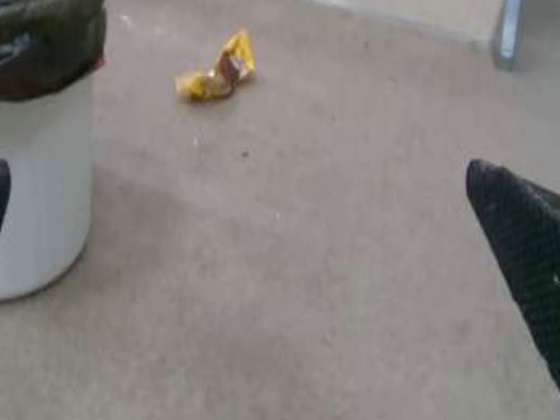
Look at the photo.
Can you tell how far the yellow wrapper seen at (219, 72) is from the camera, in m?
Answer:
That's 0.962 m.
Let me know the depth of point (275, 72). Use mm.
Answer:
Point (275, 72) sits about 1057 mm away.
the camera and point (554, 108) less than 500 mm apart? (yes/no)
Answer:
No
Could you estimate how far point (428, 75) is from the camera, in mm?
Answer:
Close to 1145 mm.
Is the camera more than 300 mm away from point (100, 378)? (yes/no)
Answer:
Yes
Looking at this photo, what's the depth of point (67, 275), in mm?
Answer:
552 mm or so.
